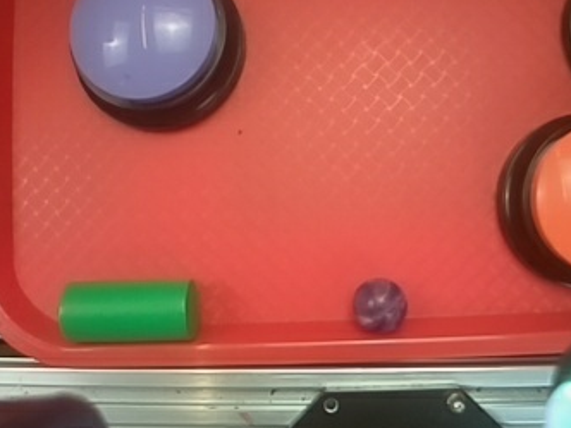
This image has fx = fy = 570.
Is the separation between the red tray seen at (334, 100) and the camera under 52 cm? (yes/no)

Yes.

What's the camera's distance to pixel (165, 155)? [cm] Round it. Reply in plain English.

Pixel (165, 155) sits about 30 cm away.

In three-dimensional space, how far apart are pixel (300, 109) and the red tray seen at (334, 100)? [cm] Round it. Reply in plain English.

Somewhere around 2 cm.

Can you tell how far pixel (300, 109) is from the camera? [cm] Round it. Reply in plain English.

About 29 cm from the camera.

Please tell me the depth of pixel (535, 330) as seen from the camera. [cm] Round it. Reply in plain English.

It's 26 cm away.

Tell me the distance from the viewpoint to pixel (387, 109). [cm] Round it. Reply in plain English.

I'd estimate 29 cm.

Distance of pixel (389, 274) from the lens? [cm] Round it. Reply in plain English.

It's roughly 28 cm from the lens.

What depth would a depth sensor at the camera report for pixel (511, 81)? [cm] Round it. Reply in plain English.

I'd estimate 28 cm.

